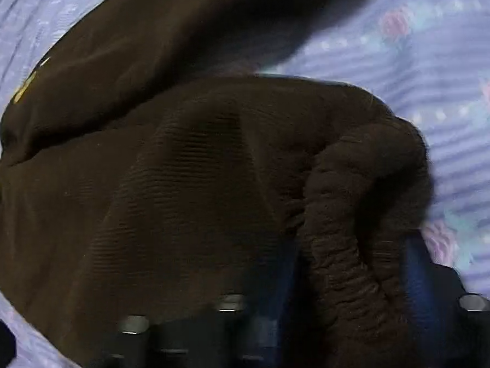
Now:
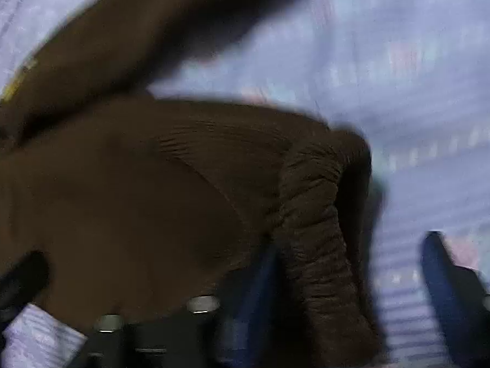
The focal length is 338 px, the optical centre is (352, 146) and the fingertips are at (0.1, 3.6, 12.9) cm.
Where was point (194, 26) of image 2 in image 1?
[229, 33]
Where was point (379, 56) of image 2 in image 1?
[472, 92]
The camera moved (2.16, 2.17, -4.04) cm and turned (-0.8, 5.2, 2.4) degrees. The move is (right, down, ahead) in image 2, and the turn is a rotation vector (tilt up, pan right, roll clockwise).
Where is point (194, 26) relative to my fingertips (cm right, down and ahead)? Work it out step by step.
Same point in image 1: (229, 33)
Lens distortion: too large to triangulate
Depth: about 19.3 cm
Right of the camera: about -10.3 cm
Down from the camera: about -7.9 cm
Offset = (right, down, depth) - fingertips = (-10.3, -7.9, 19.3) - (0.1, 3.6, 12.9) = (-10.4, -11.5, 6.4) cm
Between the fingers? no
